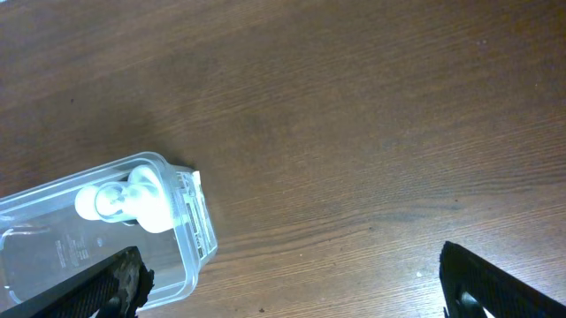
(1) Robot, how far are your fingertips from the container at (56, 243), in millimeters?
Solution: Roughly 405 mm.
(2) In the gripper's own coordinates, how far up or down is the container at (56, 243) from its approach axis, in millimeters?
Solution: Down by 182 mm.
